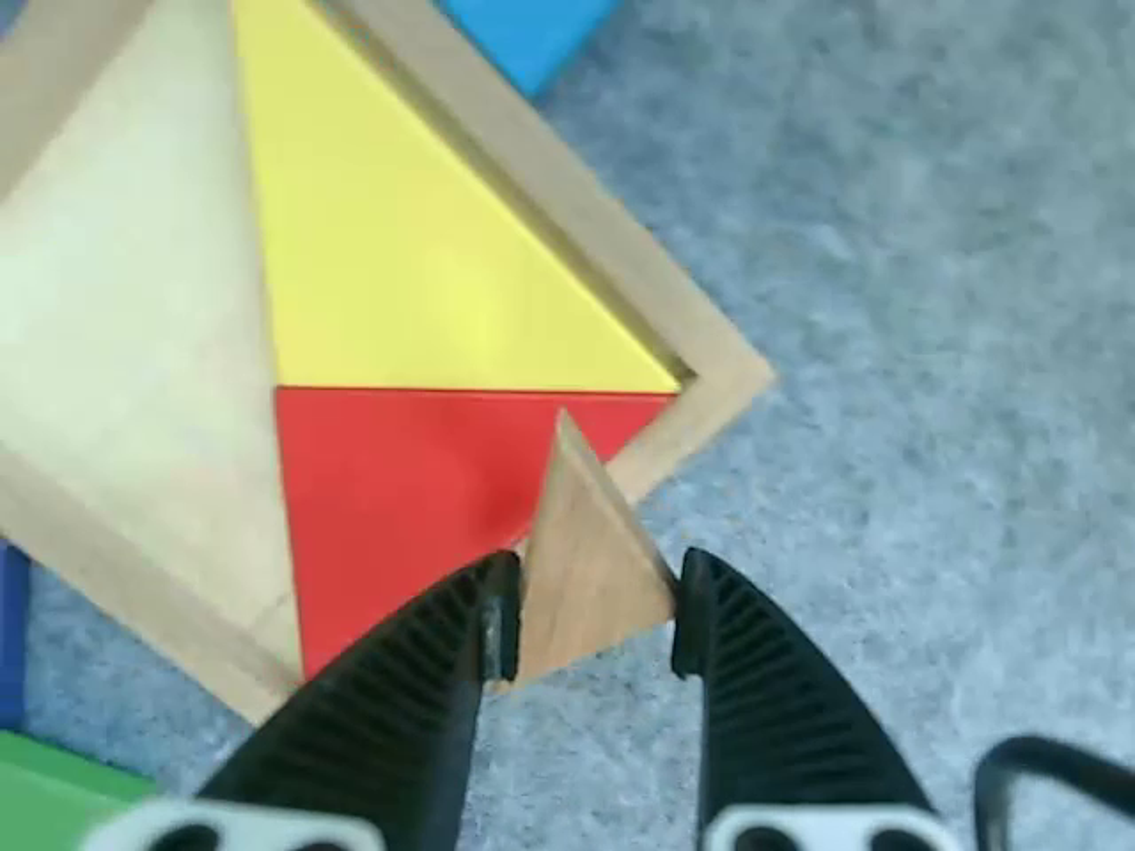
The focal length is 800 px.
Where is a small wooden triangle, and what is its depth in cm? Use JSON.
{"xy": [577, 559], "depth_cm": 11.5}
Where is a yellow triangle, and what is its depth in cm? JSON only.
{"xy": [410, 266], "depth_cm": 12.9}
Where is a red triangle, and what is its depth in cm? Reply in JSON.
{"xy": [410, 515], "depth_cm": 14.3}
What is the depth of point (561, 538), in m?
0.115
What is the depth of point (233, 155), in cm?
13.0
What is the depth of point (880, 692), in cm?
16.6
